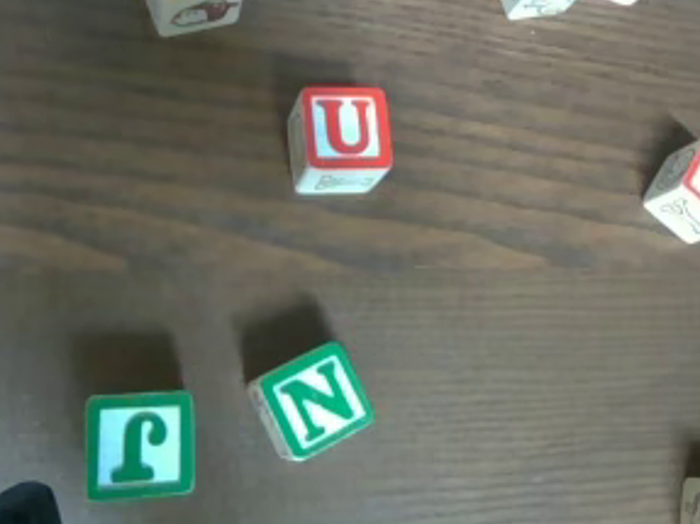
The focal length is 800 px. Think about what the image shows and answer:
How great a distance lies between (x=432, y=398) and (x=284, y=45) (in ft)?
0.48

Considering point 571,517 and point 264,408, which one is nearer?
point 264,408

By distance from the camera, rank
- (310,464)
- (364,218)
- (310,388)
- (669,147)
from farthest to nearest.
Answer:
(669,147) > (364,218) > (310,464) > (310,388)

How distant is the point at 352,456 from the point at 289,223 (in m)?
0.09

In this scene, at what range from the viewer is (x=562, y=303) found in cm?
31.7

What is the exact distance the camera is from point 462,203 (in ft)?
1.03

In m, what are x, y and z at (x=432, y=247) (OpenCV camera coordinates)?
(0.033, -0.006, 0.309)

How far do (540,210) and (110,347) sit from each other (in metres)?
0.17

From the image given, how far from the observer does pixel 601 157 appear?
1.100 ft

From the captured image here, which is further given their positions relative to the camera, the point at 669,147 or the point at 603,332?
the point at 669,147

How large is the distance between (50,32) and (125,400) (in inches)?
5.41

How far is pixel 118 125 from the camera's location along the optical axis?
0.954ft

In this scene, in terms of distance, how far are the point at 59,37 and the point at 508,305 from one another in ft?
0.63

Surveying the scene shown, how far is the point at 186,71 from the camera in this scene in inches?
11.83

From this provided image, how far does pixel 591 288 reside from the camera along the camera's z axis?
1.053 feet

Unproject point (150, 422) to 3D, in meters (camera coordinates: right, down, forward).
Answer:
(-0.058, 0.048, 0.244)

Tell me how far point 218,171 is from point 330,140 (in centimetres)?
4.7

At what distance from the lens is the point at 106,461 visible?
0.24 metres

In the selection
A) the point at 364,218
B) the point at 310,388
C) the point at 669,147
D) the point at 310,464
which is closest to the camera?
the point at 310,388

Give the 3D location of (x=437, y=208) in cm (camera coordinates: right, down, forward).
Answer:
(3.5, -2.1, 31.3)

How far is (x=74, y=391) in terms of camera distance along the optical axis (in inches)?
10.64

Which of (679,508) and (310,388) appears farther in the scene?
(679,508)

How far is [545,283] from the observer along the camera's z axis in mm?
317
